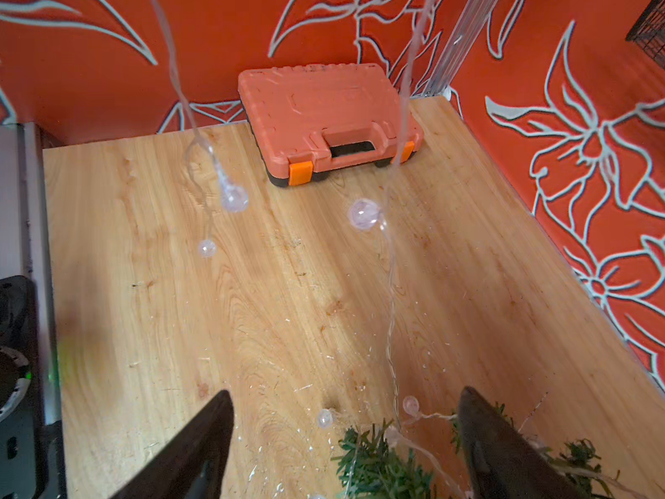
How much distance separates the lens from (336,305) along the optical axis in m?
0.375

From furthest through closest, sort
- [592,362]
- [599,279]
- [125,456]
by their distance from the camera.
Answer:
[599,279] > [592,362] > [125,456]

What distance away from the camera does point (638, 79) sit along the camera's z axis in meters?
0.364

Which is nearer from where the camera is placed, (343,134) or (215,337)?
(215,337)

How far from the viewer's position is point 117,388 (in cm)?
29.9

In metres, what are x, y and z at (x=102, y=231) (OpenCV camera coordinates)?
(-0.279, -0.021, 0.358)

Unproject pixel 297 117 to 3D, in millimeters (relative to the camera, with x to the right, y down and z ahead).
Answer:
(-51, -187, 425)

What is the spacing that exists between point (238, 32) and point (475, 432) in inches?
19.83

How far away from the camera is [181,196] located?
0.396 m

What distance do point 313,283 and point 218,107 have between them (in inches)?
13.34

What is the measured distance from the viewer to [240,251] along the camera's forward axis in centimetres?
38.0

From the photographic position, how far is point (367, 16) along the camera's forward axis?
46.2 cm

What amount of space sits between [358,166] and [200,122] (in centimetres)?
28.6

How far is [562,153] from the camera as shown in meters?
0.470

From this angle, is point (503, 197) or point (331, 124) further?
point (503, 197)

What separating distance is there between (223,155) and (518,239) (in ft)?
1.688

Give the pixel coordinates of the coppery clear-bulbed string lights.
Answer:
(362, 213)

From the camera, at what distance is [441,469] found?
0.319 m
